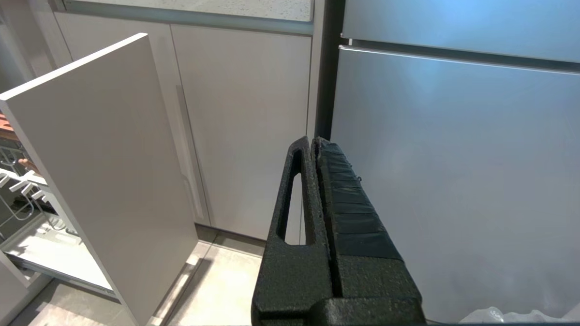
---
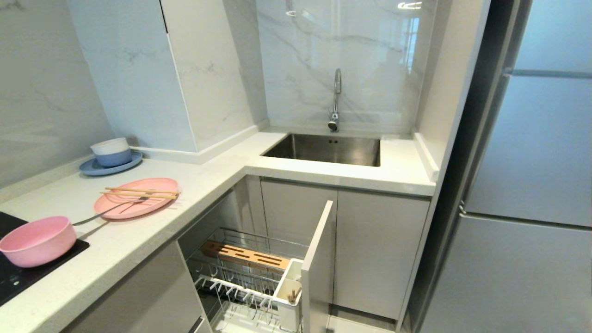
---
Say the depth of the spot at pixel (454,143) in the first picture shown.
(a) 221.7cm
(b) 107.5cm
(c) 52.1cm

c

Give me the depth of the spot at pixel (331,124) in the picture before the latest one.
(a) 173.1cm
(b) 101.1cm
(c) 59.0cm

c

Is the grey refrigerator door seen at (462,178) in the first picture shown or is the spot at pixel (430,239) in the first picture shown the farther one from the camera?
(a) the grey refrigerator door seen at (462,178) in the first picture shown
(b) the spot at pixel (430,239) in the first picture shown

b

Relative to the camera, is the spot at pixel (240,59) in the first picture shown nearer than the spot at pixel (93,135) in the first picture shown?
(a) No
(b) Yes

a

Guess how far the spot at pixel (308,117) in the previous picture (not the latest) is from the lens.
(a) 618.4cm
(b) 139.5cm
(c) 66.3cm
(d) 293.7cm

c

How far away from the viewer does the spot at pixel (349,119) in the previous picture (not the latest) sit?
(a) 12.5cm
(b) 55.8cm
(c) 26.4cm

b

